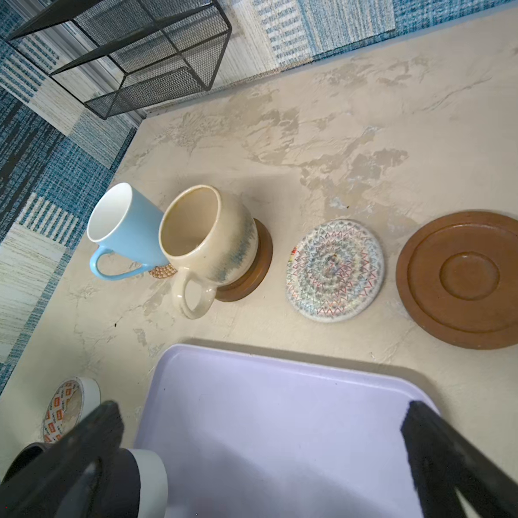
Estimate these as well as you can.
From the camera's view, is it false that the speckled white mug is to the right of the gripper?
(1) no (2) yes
2

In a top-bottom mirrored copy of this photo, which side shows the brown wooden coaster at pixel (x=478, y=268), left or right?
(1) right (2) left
1

